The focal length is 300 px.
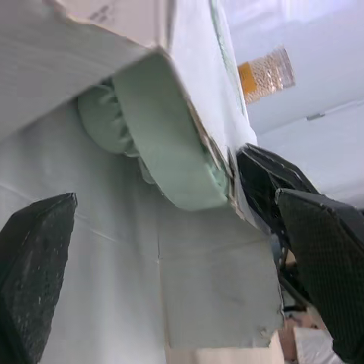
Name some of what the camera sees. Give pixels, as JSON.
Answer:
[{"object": "pale green fan", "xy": [170, 152]}]

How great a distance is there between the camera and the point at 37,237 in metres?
0.07

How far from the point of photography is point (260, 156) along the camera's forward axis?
0.14 meters

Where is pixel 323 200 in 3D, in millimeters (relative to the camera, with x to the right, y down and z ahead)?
(39, 5, 84)

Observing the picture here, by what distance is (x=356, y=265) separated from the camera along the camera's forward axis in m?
0.07

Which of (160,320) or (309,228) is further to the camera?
(160,320)

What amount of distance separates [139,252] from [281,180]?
0.320ft

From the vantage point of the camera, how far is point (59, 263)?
0.08 m

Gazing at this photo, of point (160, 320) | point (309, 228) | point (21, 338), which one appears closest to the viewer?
point (21, 338)

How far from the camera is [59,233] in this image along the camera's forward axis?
0.08 meters

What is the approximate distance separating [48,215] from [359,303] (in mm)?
75

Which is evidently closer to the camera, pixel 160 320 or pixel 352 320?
pixel 352 320

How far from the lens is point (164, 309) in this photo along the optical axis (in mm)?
192

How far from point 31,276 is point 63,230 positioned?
0.076 ft

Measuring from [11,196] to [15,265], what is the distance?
0.196 ft

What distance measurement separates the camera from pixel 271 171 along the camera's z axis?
133 mm

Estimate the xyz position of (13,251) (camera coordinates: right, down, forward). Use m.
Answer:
(-0.036, 0.015, 0.061)

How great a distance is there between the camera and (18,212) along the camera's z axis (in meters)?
0.08
